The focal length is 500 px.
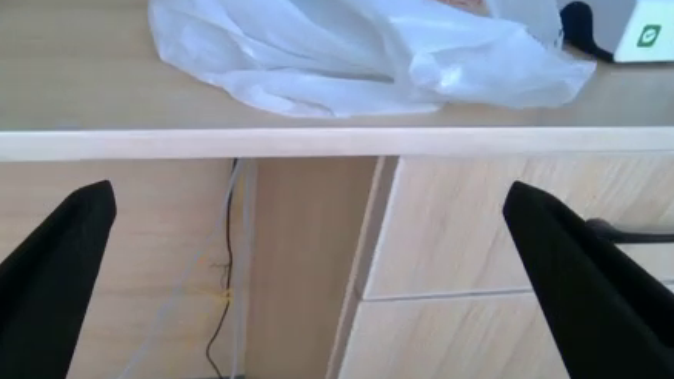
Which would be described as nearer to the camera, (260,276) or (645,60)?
(645,60)

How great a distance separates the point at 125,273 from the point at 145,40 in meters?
0.654

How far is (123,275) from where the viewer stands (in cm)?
90.2

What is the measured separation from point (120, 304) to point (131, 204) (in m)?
0.250

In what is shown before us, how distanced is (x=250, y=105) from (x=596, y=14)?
326mm

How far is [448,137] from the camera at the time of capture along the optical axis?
1.037 feet

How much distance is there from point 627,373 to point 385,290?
1.007 ft

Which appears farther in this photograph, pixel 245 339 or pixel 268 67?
pixel 245 339

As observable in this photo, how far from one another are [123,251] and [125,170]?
0.174 meters

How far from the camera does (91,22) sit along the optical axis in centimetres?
38.5

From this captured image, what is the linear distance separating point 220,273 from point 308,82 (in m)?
0.730

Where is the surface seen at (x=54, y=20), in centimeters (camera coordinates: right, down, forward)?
(-22.2, -13.3, 38.0)

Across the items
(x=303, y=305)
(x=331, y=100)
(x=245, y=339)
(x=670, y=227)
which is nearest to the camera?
(x=331, y=100)

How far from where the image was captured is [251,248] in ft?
2.879

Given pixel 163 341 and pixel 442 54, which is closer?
pixel 442 54

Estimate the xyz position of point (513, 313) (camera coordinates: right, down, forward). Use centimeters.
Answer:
(15.1, 10.9, 45.5)

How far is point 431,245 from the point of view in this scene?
37.4 centimetres

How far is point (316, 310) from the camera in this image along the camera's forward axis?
48.8 centimetres

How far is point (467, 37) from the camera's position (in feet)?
0.765

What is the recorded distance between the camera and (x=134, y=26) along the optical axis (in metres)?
0.386

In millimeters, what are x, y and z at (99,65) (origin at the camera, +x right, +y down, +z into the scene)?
(-157, -82, 321)

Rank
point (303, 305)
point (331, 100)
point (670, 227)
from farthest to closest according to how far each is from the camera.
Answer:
1. point (303, 305)
2. point (670, 227)
3. point (331, 100)

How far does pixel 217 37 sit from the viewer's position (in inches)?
12.01
